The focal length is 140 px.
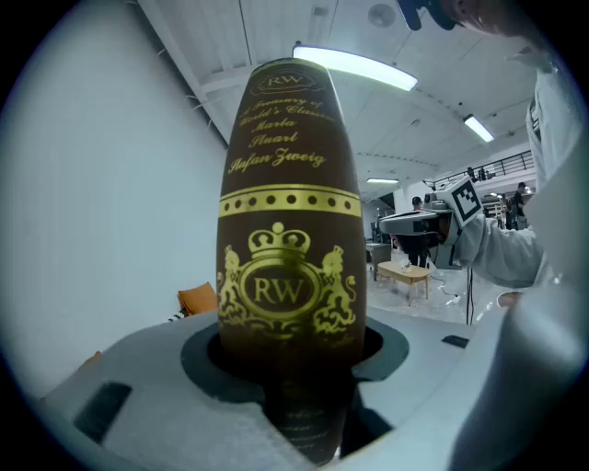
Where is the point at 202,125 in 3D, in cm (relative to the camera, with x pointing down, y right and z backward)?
(-131.4, -111.4, -122.7)

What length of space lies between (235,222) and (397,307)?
226.0 centimetres

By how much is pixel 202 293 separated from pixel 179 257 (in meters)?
0.376

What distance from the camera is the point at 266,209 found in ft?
0.188

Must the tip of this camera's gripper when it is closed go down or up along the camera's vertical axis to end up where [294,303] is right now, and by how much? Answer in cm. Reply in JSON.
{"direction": "up", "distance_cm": 2.6}

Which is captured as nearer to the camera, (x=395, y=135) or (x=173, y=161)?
(x=173, y=161)

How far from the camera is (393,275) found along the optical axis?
1791 millimetres

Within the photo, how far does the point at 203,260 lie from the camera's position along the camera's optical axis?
1290mm

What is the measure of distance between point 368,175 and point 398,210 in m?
1.994

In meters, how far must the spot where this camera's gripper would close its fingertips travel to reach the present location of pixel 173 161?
1.467

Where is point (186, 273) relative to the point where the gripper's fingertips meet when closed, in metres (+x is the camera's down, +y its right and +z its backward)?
(0.285, -0.942, -0.889)

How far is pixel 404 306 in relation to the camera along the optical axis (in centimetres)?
148.9

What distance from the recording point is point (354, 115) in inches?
62.35

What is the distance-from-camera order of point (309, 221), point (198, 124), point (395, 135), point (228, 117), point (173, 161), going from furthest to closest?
point (395, 135)
point (228, 117)
point (198, 124)
point (173, 161)
point (309, 221)

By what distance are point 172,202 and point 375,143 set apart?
3350 mm

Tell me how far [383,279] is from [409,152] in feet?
9.779

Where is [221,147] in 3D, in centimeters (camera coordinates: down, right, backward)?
(-134.1, -112.9, -178.9)

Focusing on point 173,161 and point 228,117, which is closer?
point 173,161

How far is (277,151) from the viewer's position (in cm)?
6.0

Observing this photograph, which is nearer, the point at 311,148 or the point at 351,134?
the point at 311,148

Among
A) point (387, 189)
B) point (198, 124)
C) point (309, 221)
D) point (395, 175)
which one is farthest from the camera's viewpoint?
point (387, 189)

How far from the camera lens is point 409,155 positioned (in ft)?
8.413

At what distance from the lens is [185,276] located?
978 mm

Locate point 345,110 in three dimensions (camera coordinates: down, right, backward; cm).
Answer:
(-174.7, 71.4, -150.7)

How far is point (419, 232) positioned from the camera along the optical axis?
18.7 centimetres

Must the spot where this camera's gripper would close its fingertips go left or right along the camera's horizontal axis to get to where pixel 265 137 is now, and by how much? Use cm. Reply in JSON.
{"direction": "left", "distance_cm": 2.3}

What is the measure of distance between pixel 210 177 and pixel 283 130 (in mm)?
1919
